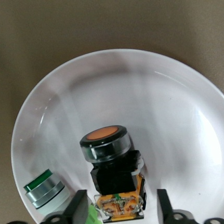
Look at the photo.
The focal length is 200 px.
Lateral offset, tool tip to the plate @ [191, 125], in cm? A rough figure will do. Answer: 5 centimeters right
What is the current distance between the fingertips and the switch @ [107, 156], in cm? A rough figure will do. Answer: About 5 centimeters
